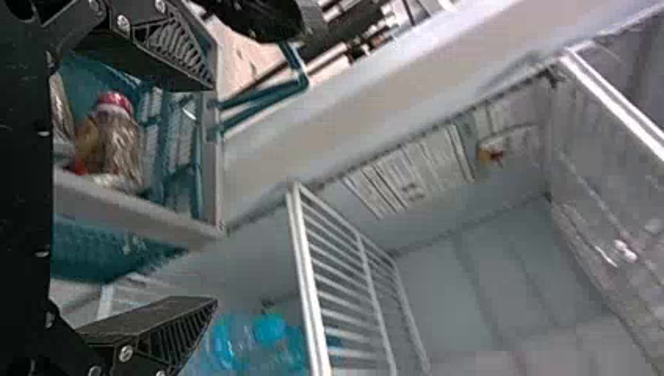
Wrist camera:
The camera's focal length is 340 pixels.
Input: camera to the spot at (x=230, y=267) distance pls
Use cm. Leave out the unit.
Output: 51.7
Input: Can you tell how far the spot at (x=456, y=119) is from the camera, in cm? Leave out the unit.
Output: 35.7
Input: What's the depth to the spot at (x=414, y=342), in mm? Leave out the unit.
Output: 534
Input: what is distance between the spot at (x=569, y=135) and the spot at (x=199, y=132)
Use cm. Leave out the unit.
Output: 38.3
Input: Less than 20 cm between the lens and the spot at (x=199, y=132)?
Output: No
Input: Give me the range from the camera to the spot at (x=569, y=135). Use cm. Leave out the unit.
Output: 35.5
